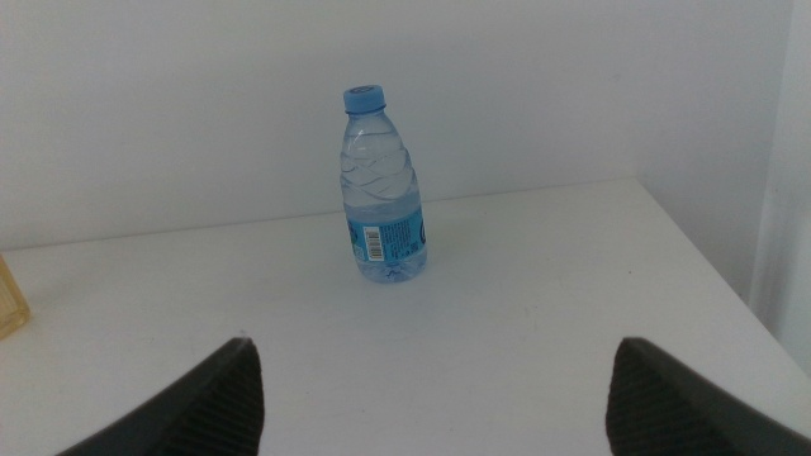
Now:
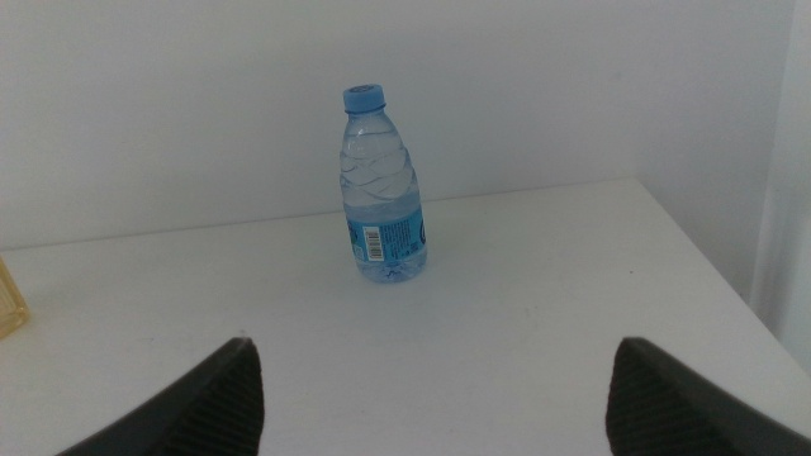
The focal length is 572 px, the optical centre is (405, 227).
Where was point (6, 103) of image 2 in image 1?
[7, 103]
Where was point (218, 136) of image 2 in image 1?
[219, 136]
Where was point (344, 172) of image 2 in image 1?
[344, 173]
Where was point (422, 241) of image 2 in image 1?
[422, 241]
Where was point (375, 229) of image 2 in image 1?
[375, 230]
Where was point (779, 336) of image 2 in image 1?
[779, 336]
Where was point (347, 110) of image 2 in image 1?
[348, 111]
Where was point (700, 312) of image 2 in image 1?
[699, 312]
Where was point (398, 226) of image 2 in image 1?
[398, 226]
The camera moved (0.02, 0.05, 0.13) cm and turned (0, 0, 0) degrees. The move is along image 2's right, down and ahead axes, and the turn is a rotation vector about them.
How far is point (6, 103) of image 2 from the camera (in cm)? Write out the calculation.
Same point in image 1: (7, 103)
Lens distortion: small
Without the rotation = (7, 103) rotated by (0, 0, 0) degrees = (7, 103)
Shift in x = 7 - 6 = 1 px, too small to triangulate
Depth ~ 61.5 cm
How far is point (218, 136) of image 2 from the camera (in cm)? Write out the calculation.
Same point in image 1: (219, 136)
Lens distortion: small
Without the rotation = (219, 136) rotated by (0, 0, 0) degrees = (219, 136)
Shift in x = 219 - 218 = 1 px, too small to triangulate
Depth ~ 62.5 cm
